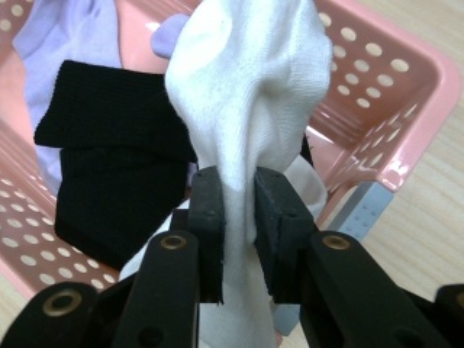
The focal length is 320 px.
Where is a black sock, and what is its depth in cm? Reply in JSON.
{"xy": [112, 174], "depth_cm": 20.8}
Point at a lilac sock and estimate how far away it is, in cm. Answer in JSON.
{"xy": [71, 34], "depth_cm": 25.6}
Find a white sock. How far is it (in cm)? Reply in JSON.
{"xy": [253, 80], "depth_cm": 9.1}
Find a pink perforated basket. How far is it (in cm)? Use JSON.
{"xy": [409, 87], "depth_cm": 16.3}
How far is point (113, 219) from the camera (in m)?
0.204
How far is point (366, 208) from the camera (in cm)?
13.7
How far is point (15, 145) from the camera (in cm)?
25.4
